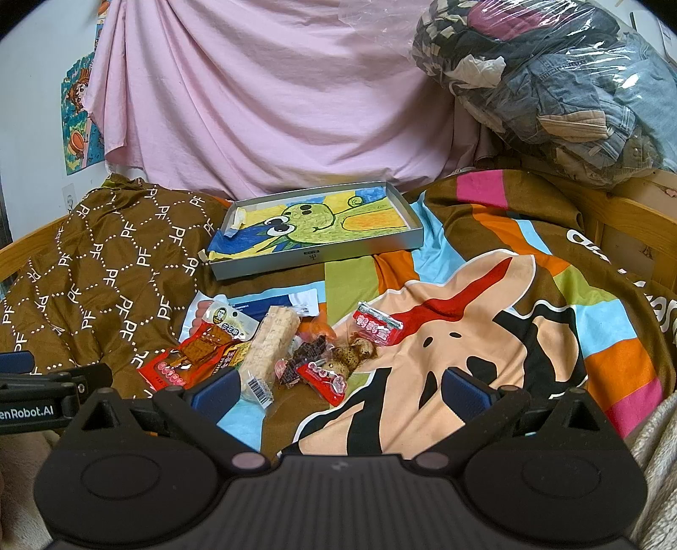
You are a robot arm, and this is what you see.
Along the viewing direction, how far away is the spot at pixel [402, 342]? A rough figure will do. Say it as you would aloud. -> Three hundred seventy-seven millimetres.
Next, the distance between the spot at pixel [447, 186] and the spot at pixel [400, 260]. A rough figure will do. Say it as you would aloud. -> One hundred seventy-nine millimetres.
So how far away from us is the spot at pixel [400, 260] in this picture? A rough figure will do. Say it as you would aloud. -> Four hundred seventy-six millimetres.
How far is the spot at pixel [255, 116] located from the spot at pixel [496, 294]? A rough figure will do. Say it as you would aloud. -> Six hundred twelve millimetres.
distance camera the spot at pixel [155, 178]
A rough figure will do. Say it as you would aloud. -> Six hundred five millimetres.
